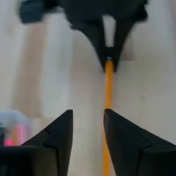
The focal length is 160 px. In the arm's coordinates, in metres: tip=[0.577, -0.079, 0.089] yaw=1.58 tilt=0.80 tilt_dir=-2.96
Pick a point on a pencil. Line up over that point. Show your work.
Pencil: pixel (107, 93)
Spot straight below the gripper: (96, 136)
Offset right in the image ≈ 0.016 m
Offset up in the image ≈ 0.052 m
Image right, in the arm's axes = (cos(yaw), sin(yaw)) = (cos(1.58), sin(1.58)) = (-0.009, 1.000)
Image up, in the arm's axes = (-sin(yaw), cos(yaw)) = (-1.000, -0.009)
Move = offset right × image right + offset up × image up = 0.016 × (-0.009, 1.000) + 0.052 × (-1.000, -0.009) = (-0.052, 0.016) m
Target = tip + move = (0.577, -0.079) + (-0.052, 0.016) = (0.525, -0.063) m
Distance to move = √((-0.052)² + 0.016²) = 0.054 m
Lined up already (within 0.02 m)? 0.054 ≥ 0.02, so no
